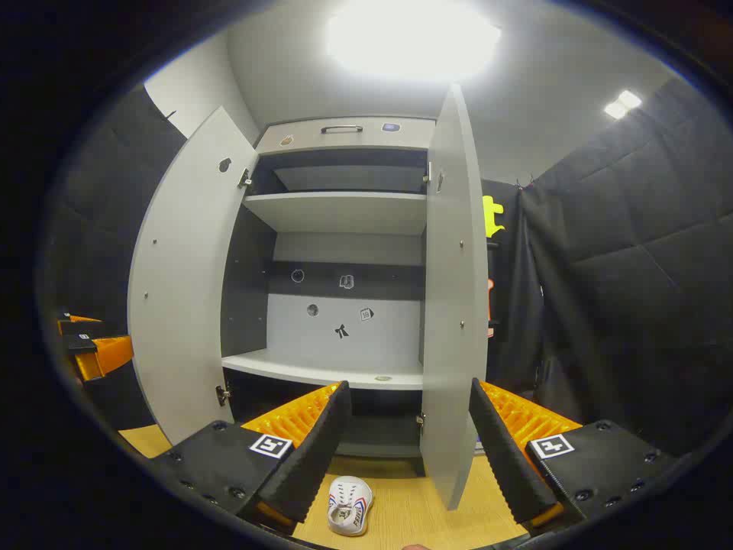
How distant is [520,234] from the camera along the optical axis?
1.07 m

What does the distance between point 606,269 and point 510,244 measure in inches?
22.68

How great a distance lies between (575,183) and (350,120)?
2.995ft

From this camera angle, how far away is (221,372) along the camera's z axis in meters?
0.44

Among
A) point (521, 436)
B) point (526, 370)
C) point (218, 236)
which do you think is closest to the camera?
point (521, 436)

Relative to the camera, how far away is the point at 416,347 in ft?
2.26

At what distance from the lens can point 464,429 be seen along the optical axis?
0.544 feet

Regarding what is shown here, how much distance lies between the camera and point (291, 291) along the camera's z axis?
0.75 m

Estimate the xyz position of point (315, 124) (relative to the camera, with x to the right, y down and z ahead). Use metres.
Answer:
(-0.173, -0.489, 0.575)

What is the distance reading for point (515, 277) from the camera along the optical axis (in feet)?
3.38

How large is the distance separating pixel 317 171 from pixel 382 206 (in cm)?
26.5

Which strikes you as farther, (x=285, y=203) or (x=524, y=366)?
(x=524, y=366)

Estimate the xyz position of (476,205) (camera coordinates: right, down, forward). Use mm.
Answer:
(106, -80, 214)

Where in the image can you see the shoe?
(350,505)

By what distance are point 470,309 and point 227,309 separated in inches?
21.27

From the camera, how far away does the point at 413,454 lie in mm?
360

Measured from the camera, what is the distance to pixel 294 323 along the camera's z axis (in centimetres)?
72.8

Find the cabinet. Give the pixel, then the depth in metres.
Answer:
[338,230], 0.759 metres

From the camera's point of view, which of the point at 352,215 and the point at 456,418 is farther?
the point at 352,215
